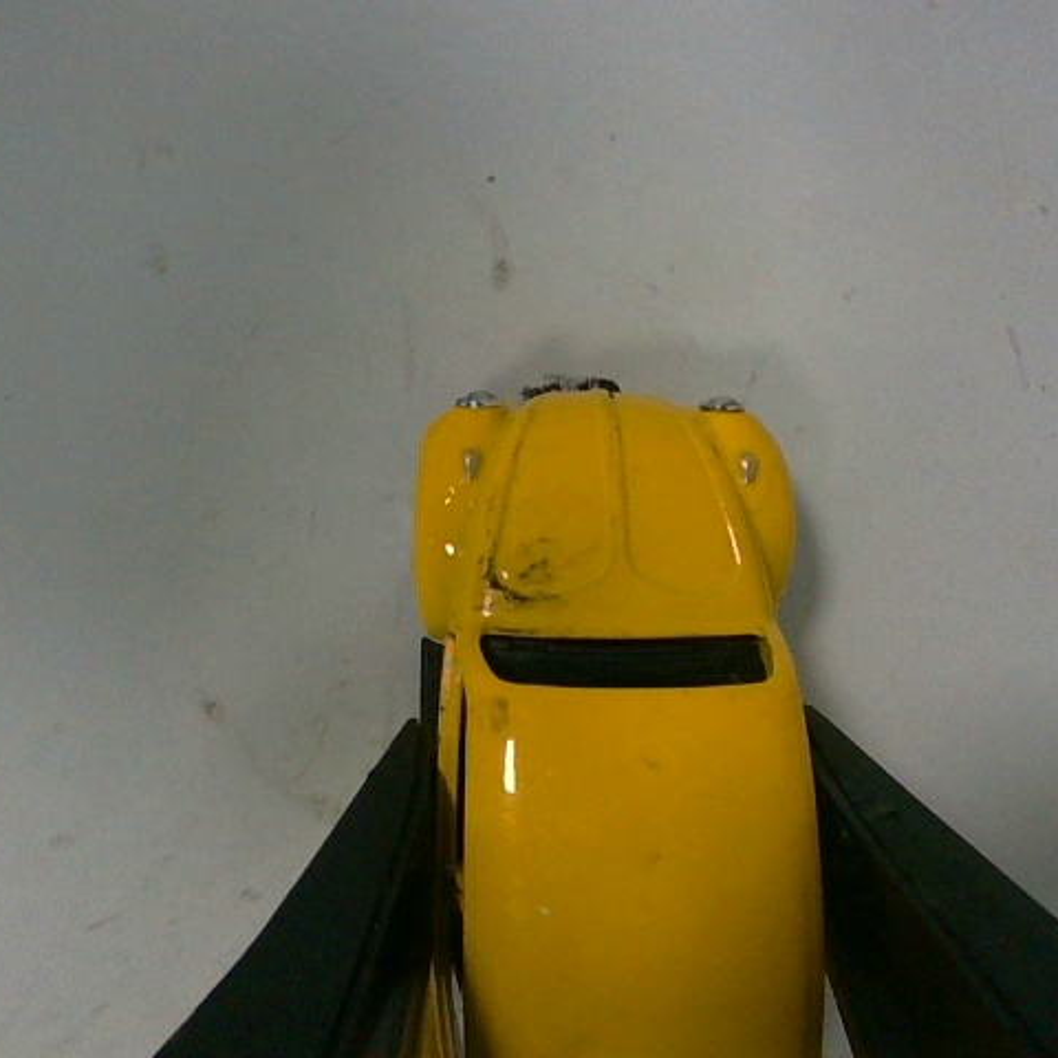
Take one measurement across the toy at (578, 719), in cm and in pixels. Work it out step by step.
Real size ≈ 3.6 cm
Endpoints: (440, 722), (801, 716)
Size in pixels = √((801 − 440)² + (722 − 716)²) = 361 px
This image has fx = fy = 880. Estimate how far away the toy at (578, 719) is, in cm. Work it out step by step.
Depth = focal length × real size ÷ size in pixels = 880 × 3.6 ÷ 361 = 8.8 cm
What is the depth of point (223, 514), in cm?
12.4
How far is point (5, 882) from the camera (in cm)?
11.2
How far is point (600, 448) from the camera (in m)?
0.10
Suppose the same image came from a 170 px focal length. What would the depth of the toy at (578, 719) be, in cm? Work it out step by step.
Depth = focal length × real size ÷ size in pixels = 170 × 3.6 ÷ 361 = 1.7 cm
